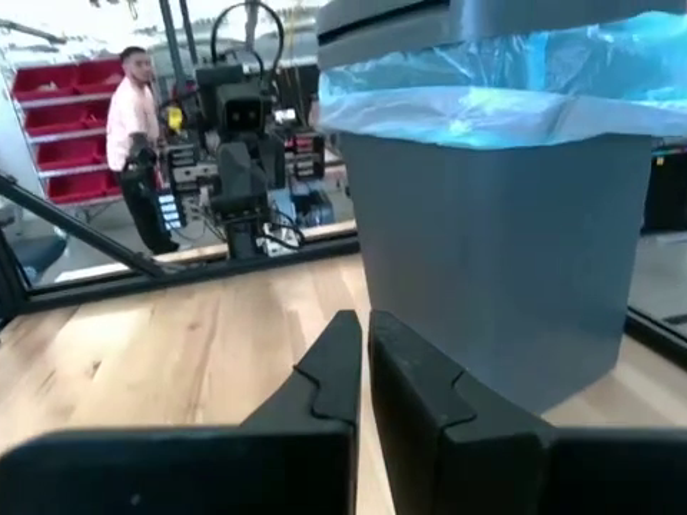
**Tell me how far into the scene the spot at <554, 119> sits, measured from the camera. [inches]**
9.6 in

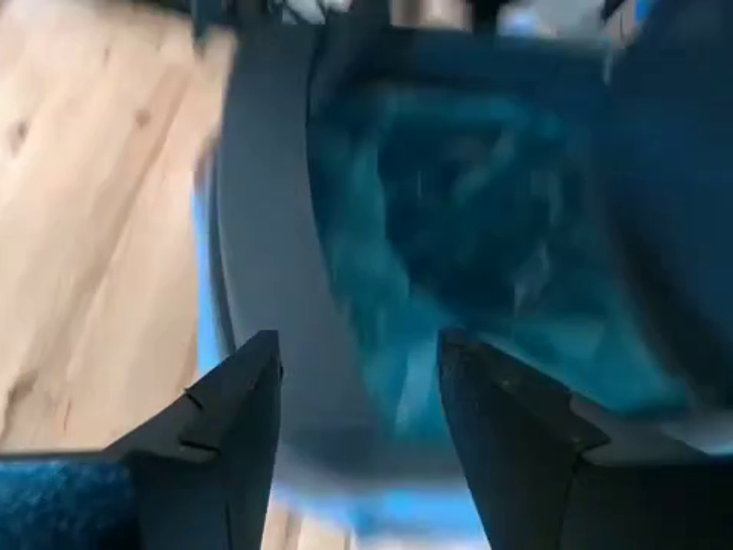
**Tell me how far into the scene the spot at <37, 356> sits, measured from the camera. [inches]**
15.4 in

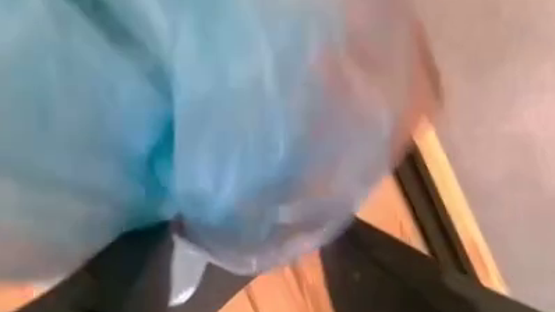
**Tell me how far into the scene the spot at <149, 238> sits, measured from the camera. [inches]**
3.3 in

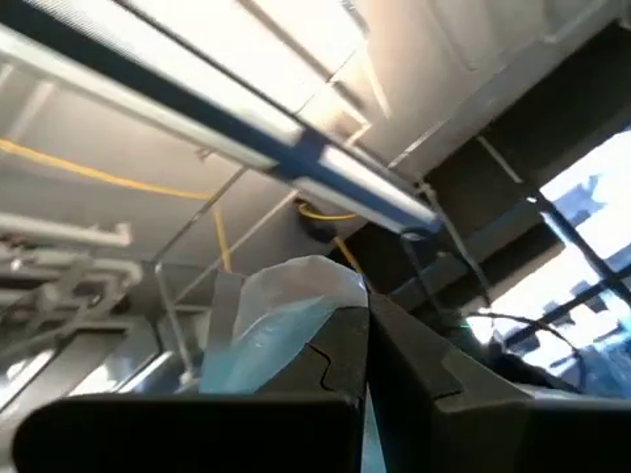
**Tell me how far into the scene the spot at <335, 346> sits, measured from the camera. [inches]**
2.9 in

